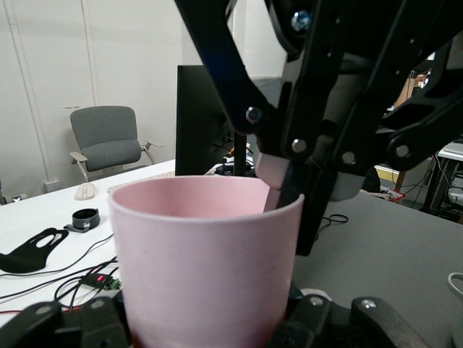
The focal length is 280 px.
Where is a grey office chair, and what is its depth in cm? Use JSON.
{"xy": [110, 141], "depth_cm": 204.5}
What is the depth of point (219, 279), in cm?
7.7
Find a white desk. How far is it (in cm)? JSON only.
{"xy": [51, 217], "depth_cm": 87.8}
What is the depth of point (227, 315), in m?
0.082
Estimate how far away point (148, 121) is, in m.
2.445
